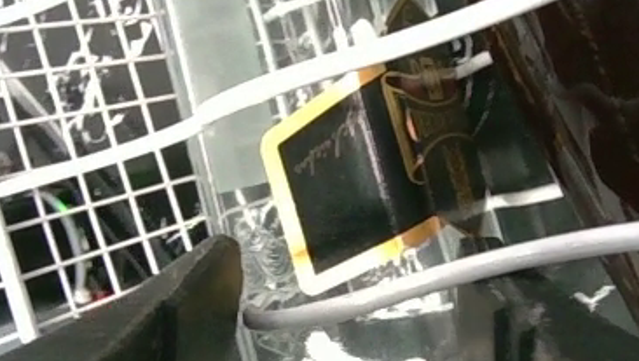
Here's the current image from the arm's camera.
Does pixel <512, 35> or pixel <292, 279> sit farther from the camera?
pixel <292, 279>
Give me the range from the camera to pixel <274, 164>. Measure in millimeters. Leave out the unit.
188
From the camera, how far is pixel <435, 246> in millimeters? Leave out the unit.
175
